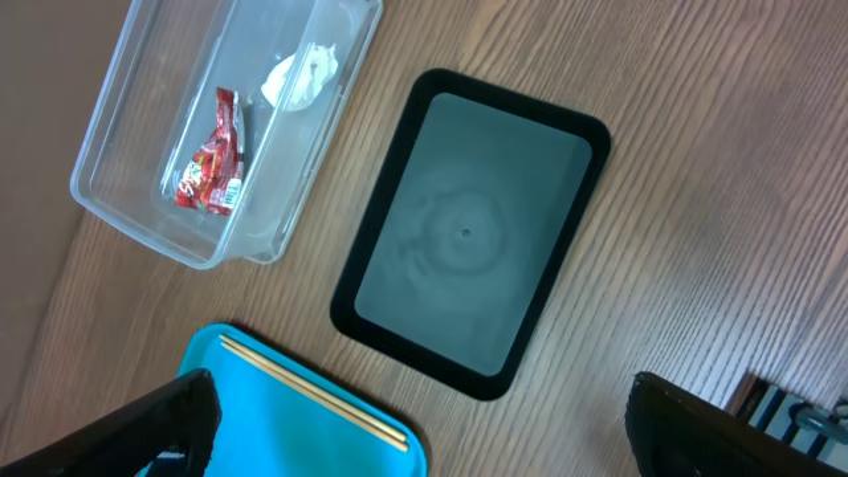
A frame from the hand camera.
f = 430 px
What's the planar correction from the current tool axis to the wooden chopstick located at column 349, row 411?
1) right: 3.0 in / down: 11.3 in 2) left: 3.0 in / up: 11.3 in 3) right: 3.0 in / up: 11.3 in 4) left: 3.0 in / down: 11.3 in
4
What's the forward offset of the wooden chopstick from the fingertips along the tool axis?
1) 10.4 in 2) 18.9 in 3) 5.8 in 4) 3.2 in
1
